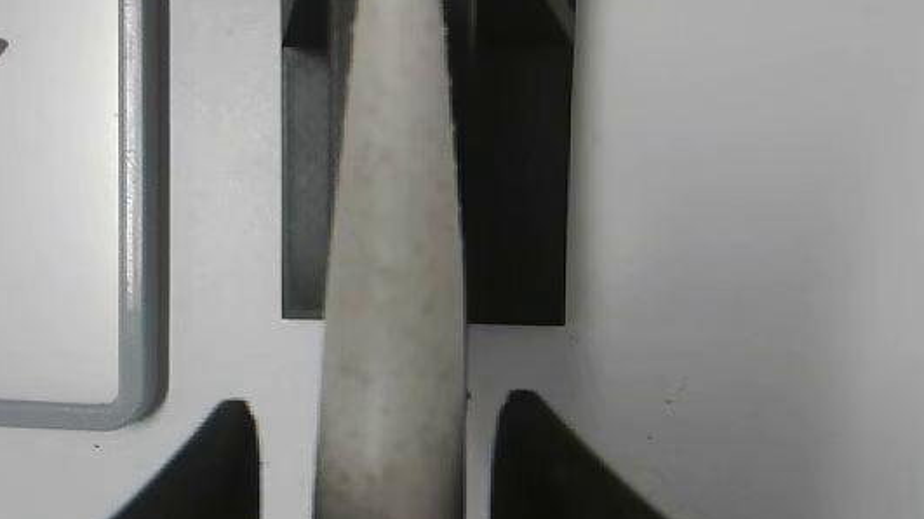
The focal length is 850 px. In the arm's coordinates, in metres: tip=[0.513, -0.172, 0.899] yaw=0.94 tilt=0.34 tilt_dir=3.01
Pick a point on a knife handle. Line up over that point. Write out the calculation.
Knife handle: at (392, 338)
Spot straight below the gripper: (378, 466)
Gap right in the picture ≈ 0.004 m
Gap up in the picture ≈ 0.023 m
Picture right, in the arm's axes = (cos(yaw), sin(yaw)) = (cos(0.94), sin(0.94)) = (0.590, 0.808)
Picture up, in the arm's axes = (-sin(yaw), cos(yaw)) = (-0.808, 0.590)
Move = gap right × picture right + gap up × picture up = 0.004 × (0.590, 0.808) + 0.023 × (-0.808, 0.590) = (-0.016, 0.017) m
Target = tip + move = (0.513, -0.172) + (-0.016, 0.017) = (0.497, -0.155) m
Distance to move = √((-0.016)² + 0.017²) = 0.023 m
Lined up before the move (within 0.02 m)? 0.023 ≥ 0.02, so no
